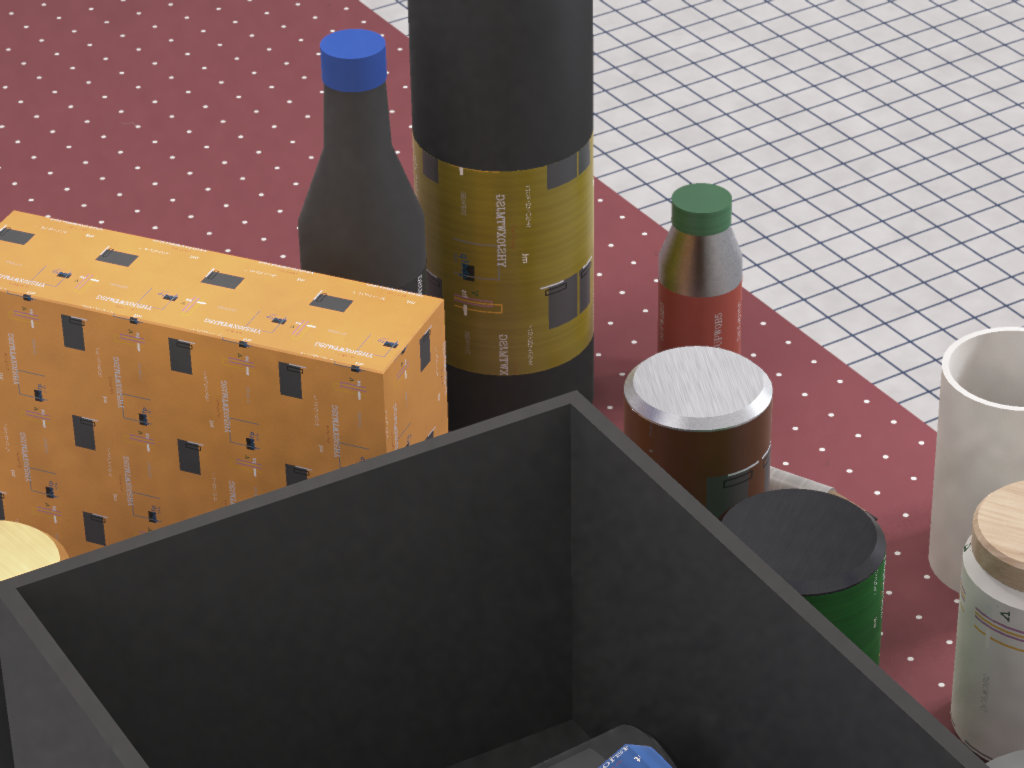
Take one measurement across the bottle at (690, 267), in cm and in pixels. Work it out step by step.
Real size ~ 4.1 cm
Endpoints: (659, 267), (741, 269)
Apparent size = sqrt((741 - 659)**2 + (269 - 267)**2) = 82 px
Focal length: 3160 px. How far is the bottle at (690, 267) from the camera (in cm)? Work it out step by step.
Depth = focal length * real size / apparent size = 3160 * 4.1 / 82 = 158.0 cm
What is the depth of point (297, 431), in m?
1.372
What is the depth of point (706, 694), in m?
1.268
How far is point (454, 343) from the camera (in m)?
1.558
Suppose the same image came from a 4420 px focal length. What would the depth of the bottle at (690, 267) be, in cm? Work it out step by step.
Depth = focal length * real size / apparent size = 4420 * 4.1 / 82 = 221.0 cm
